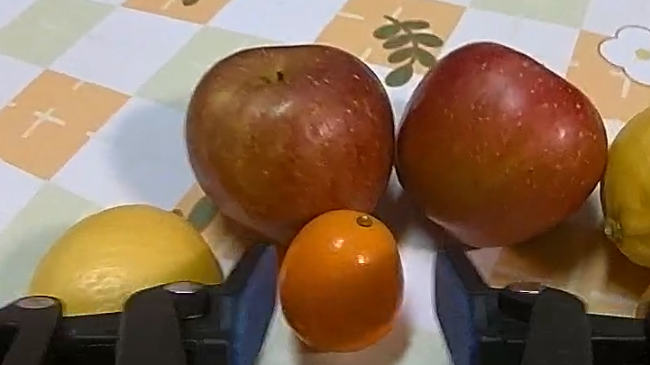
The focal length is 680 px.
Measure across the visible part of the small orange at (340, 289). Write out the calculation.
Actual size ≈ 4.0 cm
Edge pixels: (338, 210), (343, 352)
Size in the image = √((343 − 338)² + (352 − 210)²) = 142 px
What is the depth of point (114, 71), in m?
0.295
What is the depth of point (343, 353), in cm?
19.1
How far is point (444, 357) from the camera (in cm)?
18.8
